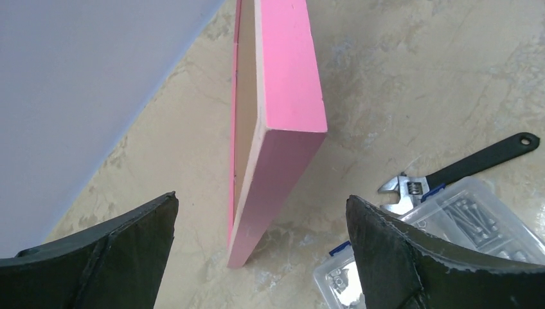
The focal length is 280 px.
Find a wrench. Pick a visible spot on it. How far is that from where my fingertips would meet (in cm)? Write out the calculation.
Where the fingertips would meet: at (261, 202), depth: about 14.8 cm
Wrench: at (411, 187), depth: about 33.2 cm
Ahead = object depth - fingertip depth = 33.2 - 14.8 = 18.4 cm
Right of the fingertips: about 17.1 cm
Down from the fingertips: about 1.2 cm
Total distance = sqrt(ahead^2 + right^2 + down^2) = sqrt(18.4^2 + 17.1^2 + 1.2^2) = 25.1 cm
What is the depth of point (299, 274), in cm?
34.2
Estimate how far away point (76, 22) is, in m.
0.469
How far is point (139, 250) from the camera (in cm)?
10.6
